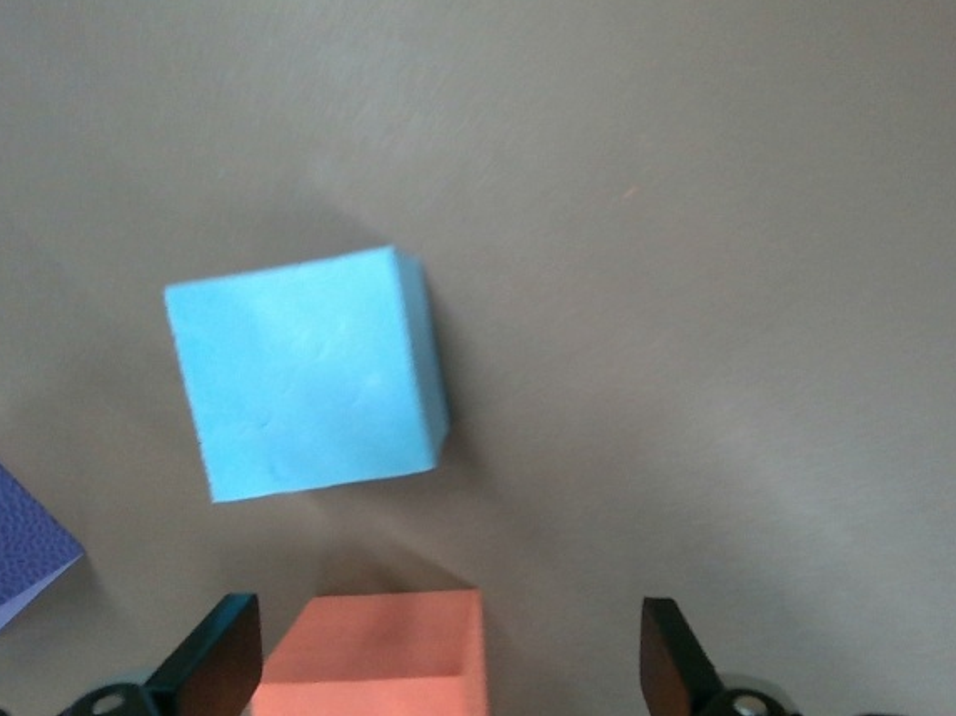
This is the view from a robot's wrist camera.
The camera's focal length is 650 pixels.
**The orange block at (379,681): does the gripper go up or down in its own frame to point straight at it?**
It's down in the gripper's frame.

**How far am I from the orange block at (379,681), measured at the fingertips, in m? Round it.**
About 0.03 meters straight-line.

